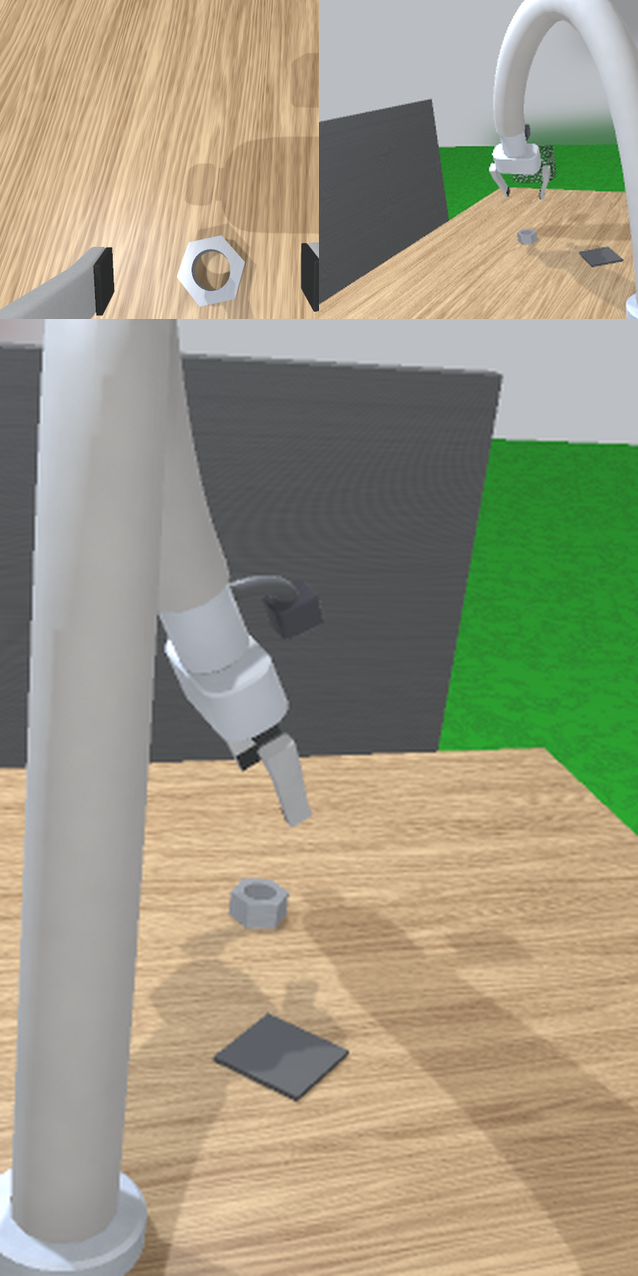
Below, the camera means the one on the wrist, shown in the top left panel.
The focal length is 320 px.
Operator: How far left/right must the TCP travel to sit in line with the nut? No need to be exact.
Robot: Left: 1 cm
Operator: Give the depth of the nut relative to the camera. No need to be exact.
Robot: 20 cm
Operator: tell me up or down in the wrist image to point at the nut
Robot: Down
